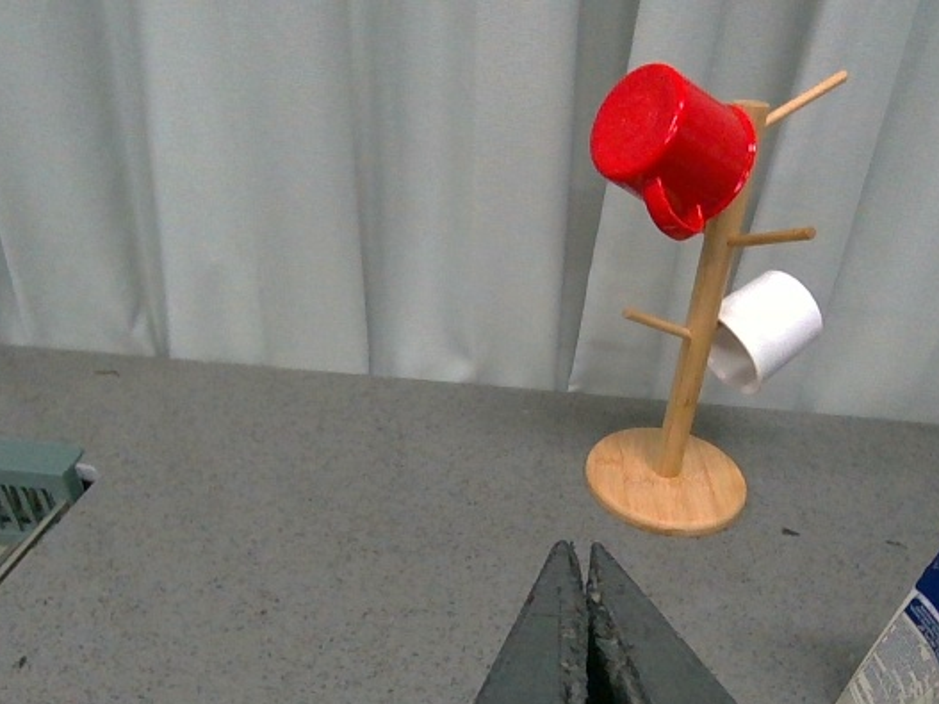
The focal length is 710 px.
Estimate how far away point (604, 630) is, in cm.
8.1
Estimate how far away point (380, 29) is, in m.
0.546
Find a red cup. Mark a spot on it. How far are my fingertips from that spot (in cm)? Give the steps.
Where the fingertips would meet: at (574, 568), depth ≈ 10.2 cm
Red cup: at (676, 147), depth ≈ 37.7 cm
Forward = object depth − fingertip depth = 37.7 − 10.2 = 27.5 cm
Right of the fingertips ≈ 8.2 cm
Down from the fingertips ≈ -17.4 cm
Distance = √(forward² + right² + down²) = √(27.5² + 8.2² + (-17.4)²) = 33.6 cm
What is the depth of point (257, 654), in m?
0.420
